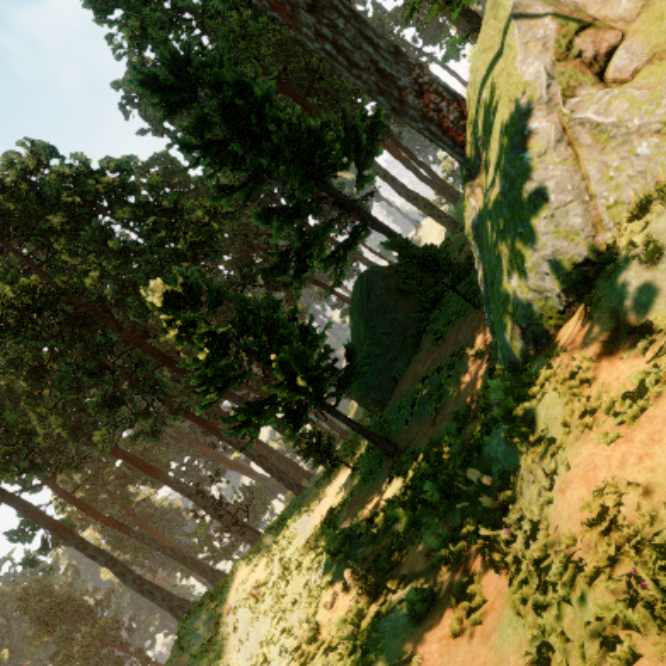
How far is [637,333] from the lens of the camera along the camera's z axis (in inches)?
258

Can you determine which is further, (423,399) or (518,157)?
(423,399)

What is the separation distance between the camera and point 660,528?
457 centimetres

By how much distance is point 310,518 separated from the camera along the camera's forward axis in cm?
2776

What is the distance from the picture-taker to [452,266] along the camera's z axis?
16.0 metres

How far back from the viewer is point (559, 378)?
7588mm

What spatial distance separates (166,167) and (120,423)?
31.9 m

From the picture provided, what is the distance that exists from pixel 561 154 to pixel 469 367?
304 inches

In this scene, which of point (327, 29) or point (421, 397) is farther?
point (421, 397)

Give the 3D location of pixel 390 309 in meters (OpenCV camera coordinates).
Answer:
(2.44, -1.01, 21.68)

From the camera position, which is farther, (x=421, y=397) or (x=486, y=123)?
(x=421, y=397)

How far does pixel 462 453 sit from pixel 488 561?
4.41 m

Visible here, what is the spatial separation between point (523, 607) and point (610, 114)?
6992 millimetres

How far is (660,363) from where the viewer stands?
5.91m

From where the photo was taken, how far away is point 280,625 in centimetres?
2131

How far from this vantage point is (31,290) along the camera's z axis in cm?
2938

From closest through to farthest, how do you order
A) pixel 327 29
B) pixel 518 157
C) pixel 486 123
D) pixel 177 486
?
pixel 518 157 → pixel 486 123 → pixel 327 29 → pixel 177 486

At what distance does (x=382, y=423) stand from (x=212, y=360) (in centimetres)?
610

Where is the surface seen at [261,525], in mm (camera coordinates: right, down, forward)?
(-8813, 25472, 77672)

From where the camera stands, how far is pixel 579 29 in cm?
886

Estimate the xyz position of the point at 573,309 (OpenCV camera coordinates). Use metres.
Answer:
(4.07, -0.41, 8.67)

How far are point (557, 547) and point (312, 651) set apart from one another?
27.5 feet

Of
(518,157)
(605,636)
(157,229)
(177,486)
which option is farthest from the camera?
(177,486)
